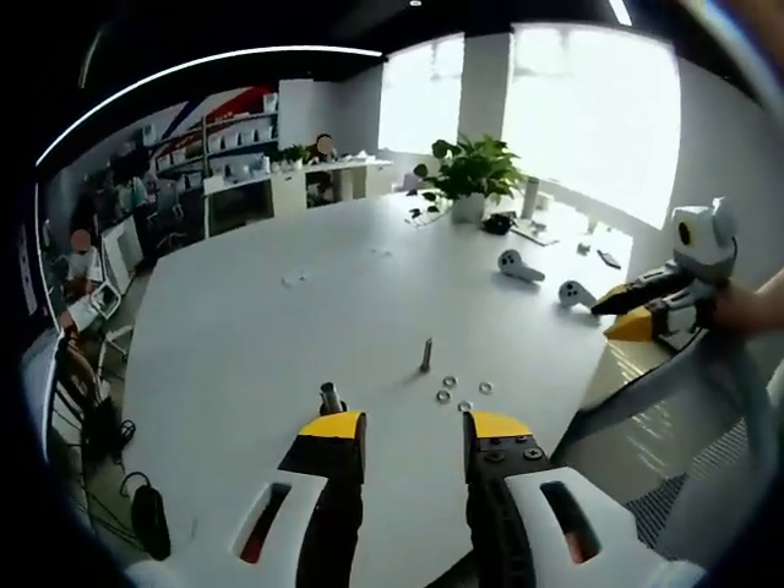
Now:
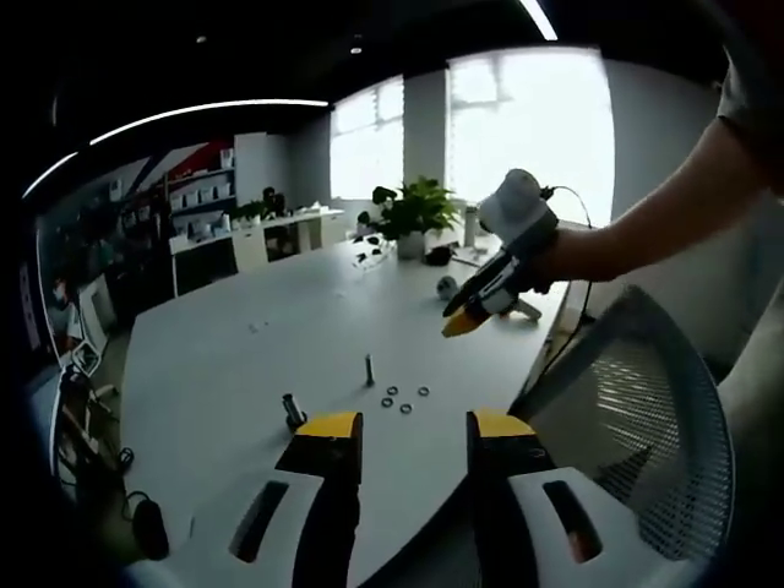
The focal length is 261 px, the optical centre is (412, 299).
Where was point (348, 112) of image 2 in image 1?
[402, 64]
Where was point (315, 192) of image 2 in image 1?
[362, 141]
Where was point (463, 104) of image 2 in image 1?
[526, 71]
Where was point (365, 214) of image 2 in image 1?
[422, 167]
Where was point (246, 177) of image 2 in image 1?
[290, 121]
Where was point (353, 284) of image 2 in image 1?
[403, 244]
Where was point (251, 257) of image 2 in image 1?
[290, 201]
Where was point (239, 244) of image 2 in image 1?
[278, 187]
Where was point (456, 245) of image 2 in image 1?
[514, 215]
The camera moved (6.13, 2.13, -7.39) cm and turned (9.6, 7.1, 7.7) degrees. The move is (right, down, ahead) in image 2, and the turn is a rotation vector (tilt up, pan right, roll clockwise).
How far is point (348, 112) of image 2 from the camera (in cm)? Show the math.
Match in image 1: (402, 64)
Lens distortion: too large to triangulate
Estimated depth ≈ 328.8 cm
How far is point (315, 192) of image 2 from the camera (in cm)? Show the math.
Match in image 1: (362, 141)
Lens distortion: too large to triangulate
Estimated depth ≈ 437.5 cm
